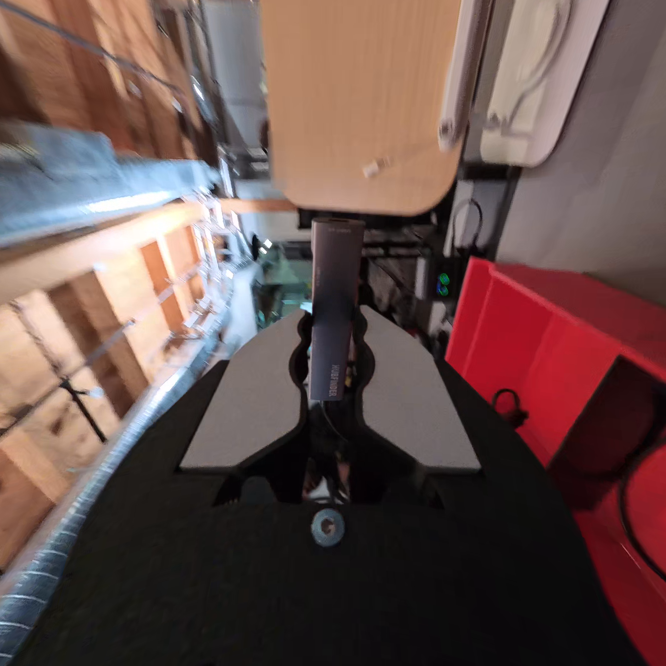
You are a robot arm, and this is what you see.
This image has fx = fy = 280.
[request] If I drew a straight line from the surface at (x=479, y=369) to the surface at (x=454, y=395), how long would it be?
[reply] It's about 29.8 centimeters.
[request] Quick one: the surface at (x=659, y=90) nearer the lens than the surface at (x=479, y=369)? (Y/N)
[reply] Y
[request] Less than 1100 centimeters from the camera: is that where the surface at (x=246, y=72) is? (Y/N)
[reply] Y
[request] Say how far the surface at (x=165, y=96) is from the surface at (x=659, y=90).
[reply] I get 562.5 centimeters.
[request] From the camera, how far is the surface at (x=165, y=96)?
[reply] 399.7 centimeters from the camera.
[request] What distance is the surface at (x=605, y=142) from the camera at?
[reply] Depth: 24.6 centimeters.
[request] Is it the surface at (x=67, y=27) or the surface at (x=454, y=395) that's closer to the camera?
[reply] The surface at (x=454, y=395), it seems.
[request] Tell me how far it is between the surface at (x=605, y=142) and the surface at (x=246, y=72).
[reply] It comes to 676.3 centimeters.
